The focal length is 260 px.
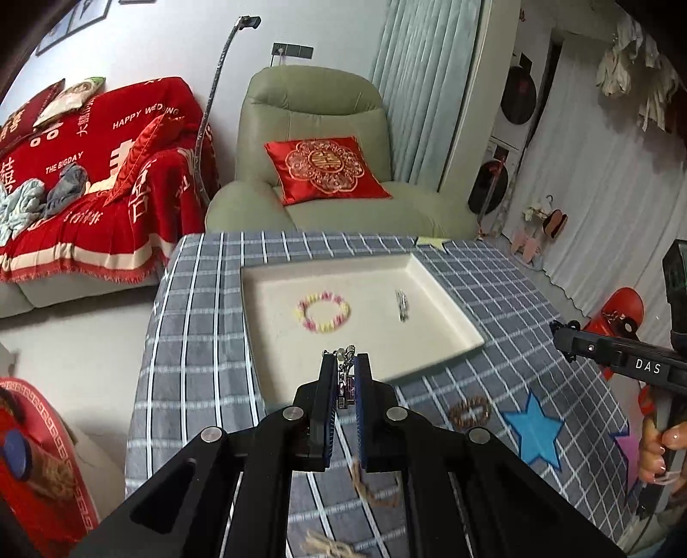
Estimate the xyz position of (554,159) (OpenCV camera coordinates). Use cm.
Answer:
(183.9, -119.2, 157.1)

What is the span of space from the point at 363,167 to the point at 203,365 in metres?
0.993

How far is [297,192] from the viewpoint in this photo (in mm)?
869

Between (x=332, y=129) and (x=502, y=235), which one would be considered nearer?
(x=332, y=129)

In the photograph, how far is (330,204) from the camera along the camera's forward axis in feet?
2.815

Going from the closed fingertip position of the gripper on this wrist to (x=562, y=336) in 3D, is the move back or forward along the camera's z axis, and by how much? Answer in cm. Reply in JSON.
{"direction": "forward", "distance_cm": 3.7}

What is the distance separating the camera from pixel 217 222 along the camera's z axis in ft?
2.037

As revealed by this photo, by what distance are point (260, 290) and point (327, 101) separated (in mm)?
1144

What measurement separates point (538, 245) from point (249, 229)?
7.768 feet

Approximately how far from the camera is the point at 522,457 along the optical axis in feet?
0.728

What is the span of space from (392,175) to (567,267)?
1773mm

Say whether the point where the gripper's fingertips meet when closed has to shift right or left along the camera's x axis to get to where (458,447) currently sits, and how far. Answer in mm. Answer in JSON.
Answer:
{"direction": "right", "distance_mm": 34}

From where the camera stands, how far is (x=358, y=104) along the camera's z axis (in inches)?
43.50

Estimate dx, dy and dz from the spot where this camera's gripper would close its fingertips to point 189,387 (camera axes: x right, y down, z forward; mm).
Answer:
(-167, 66, 104)

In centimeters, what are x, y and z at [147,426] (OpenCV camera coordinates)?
(-19.9, 13.2, 18.4)

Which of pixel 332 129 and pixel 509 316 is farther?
pixel 332 129

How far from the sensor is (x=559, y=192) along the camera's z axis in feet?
5.318

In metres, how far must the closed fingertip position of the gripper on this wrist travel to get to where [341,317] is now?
0.217

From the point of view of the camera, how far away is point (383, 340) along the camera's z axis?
331 mm

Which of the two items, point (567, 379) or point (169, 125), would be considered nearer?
point (567, 379)

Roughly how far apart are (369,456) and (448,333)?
0.331m

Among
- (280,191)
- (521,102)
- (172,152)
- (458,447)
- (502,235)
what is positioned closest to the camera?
(458,447)

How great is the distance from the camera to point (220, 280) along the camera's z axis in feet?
1.194

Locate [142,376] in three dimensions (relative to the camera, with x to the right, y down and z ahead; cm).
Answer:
(-22.8, 9.3, 22.0)

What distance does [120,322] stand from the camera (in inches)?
32.56

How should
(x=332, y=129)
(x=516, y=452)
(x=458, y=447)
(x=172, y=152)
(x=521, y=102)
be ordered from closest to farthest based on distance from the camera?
(x=458, y=447), (x=516, y=452), (x=172, y=152), (x=332, y=129), (x=521, y=102)

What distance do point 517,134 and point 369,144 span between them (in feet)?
4.643
